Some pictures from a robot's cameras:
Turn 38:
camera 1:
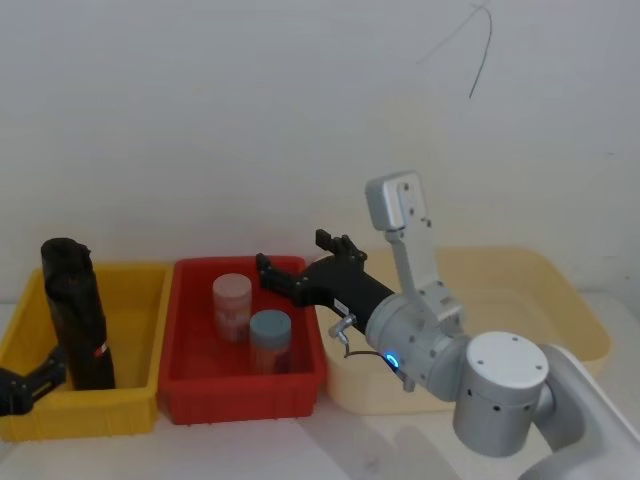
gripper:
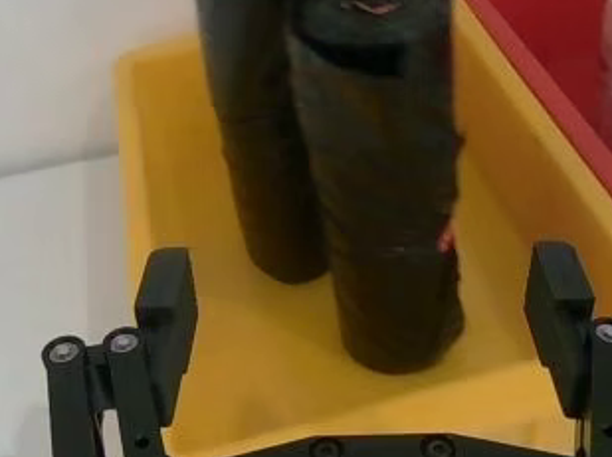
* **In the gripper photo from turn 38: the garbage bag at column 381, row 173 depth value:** 9.5 inches
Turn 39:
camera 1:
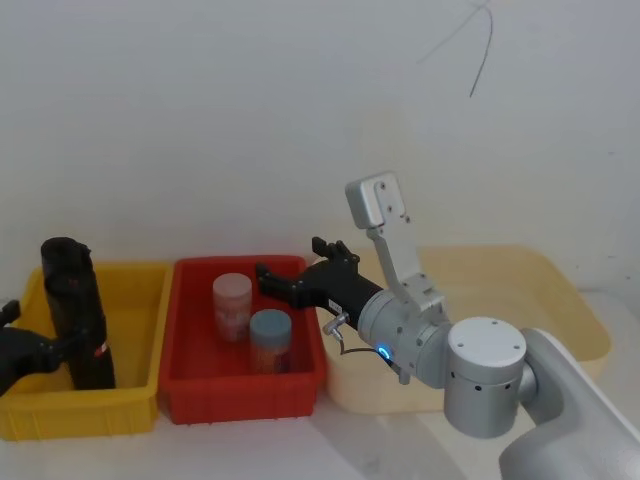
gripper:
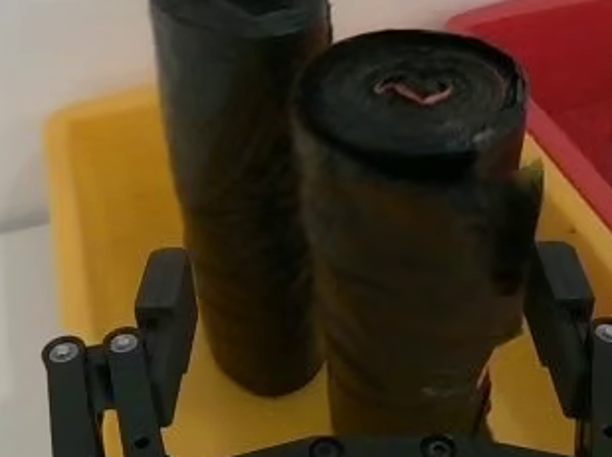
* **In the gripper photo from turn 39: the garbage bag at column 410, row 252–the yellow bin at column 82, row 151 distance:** 7.9 inches
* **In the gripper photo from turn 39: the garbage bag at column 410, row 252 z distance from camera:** 6.5 inches
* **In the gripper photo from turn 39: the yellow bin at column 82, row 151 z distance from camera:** 12.8 inches
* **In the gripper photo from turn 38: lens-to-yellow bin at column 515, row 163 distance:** 13.9 inches
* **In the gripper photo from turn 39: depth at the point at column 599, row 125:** 16.0 inches
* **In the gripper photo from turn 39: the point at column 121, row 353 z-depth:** 5.9 inches
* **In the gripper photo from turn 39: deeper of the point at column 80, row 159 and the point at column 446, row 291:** The point at column 80, row 159
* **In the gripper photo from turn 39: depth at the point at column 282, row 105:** 8.0 inches
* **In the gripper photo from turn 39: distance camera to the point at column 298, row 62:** 7.8 inches
